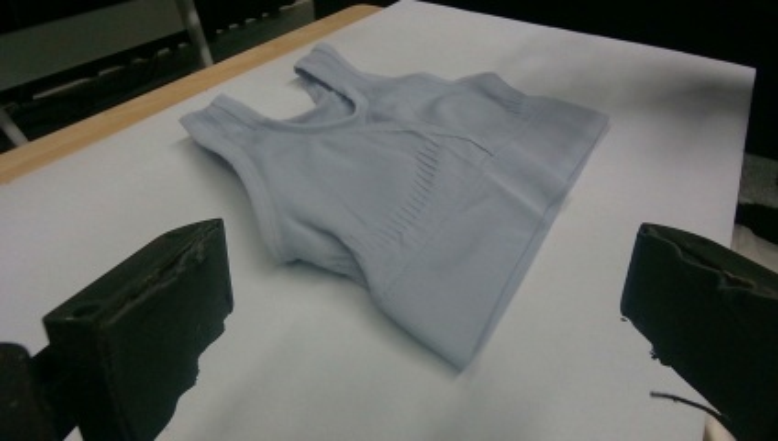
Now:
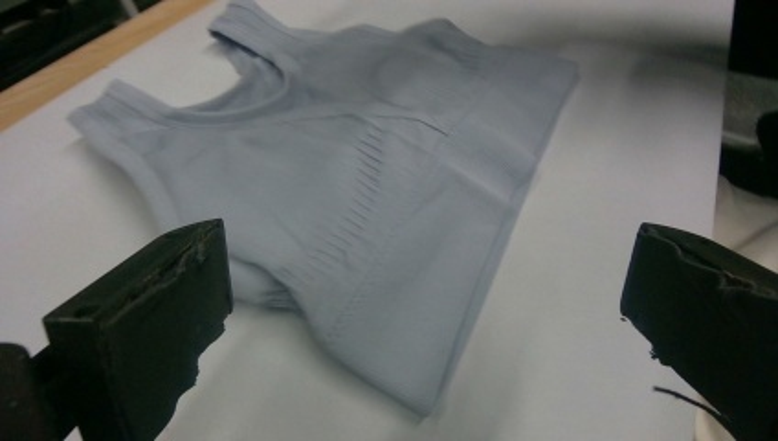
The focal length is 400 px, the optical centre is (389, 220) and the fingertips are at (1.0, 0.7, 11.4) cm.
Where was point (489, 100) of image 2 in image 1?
[528, 135]
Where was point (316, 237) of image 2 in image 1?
[377, 220]
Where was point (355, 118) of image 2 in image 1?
[416, 134]
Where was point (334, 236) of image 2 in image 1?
[393, 221]
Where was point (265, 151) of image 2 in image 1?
[340, 152]
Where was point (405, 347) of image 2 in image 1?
[446, 313]
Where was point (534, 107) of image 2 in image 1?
[568, 145]
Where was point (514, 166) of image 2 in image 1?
[549, 186]
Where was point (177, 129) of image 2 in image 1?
[268, 132]
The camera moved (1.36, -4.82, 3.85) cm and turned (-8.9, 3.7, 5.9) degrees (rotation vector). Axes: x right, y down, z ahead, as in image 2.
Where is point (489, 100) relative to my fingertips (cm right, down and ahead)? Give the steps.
In image 1: (528, 135)
Lens distortion: small
Without the rotation = (528, 135) rotated by (8.9, -3.7, -5.9) degrees = (493, 57)
Disparity in y = 57 − 100 = -43 px
Pixels from centre = 57 − 220 = -163 px
Depth = (focal length × move down − pixels from centre × move ahead) ÷ disparity = (400 × (-4.82) − (-163) × 3.85) ÷ (-43) = (-1928 − (-627.55)) ÷ (-43) = -1300.45 ÷ (-43) = 30.2 cm
Right of the camera = (x − centre x) × depth ÷ focal length = (489 − 389) × 30.2 ÷ 400 = 7.5 cm
Down from the camera = (y − centre y) × depth ÷ focal length = (100 − 220) × 30.2 ÷ 400 = -9.1 cm
From the fingertips = (right, down, depth) − fingertips = (7.5, -9.1, 30.2) − (1.0, 0.7, 11.4) = (6.5, -9.8, 18.8) cm
Between the fingers? no
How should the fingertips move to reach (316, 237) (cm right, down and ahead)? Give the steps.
In image 1: (377, 220)
Lens distortion: small
Without the rotation = (377, 220) rotated by (8.9, -3.7, -5.9) degrees = (348, 160)
Disparity in y = 160 − 237 = -77 px
Pixels from centre = 160 − 220 = -60 px
Depth = (focal length × move down − pixels from centre × move ahead) ÷ disparity = (400 × (-4.82) − (-60) × 3.85) ÷ (-77) = (-1928 − (-231)) ÷ (-77) = -1697 ÷ (-77) = 22.0 cm
Right of the camera = (x − centre x) × depth ÷ focal length = (316 − 389) × 22.0 ÷ 400 = -4.0 cm
Down from the camera = (y − centre y) × depth ÷ focal length = (237 − 220) × 22.0 ÷ 400 = 0.9 cm
From the fingertips = (right, down, depth) − fingertips = (-4.0, 0.9, 22.0) − (1.0, 0.7, 11.4) = (-5.0, 0.2, 10.6) cm
Between the fingers? no
